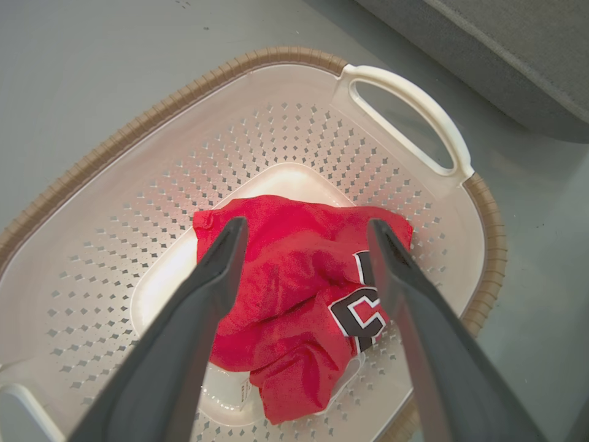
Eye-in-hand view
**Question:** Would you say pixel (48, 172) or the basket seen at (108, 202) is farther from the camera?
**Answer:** pixel (48, 172)

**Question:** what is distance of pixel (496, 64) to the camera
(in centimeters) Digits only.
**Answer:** 29.1

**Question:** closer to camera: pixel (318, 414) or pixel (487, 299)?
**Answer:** pixel (487, 299)

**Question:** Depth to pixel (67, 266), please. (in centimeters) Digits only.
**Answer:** 20.3

